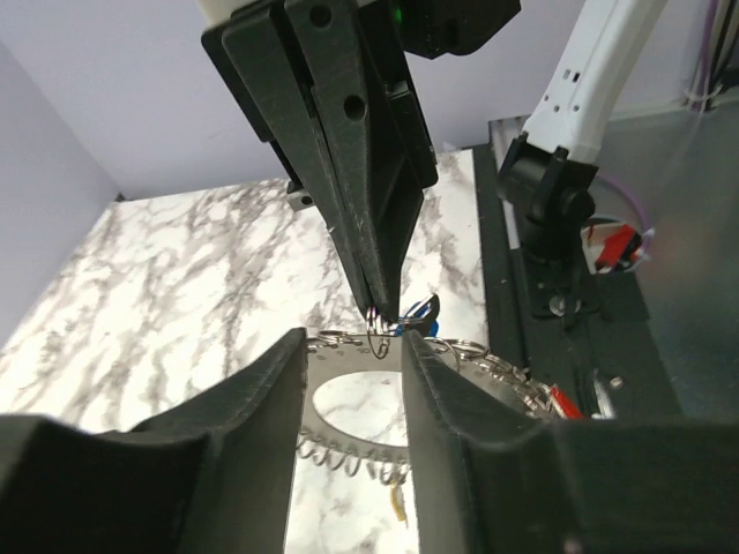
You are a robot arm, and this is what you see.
| the spot at (x=170, y=180) distance from viewpoint | 90.2 cm. |
| the spot at (x=413, y=73) or the spot at (x=562, y=107) farther away | The spot at (x=413, y=73). |
| direct distance the spot at (x=423, y=224)–the spot at (x=274, y=438) | 55.9 cm. |
| camera range to the spot at (x=274, y=438) | 9.8 cm. |
| the spot at (x=625, y=406) depth | 40.5 cm. |
| measured depth of the spot at (x=423, y=224) | 63.6 cm. |
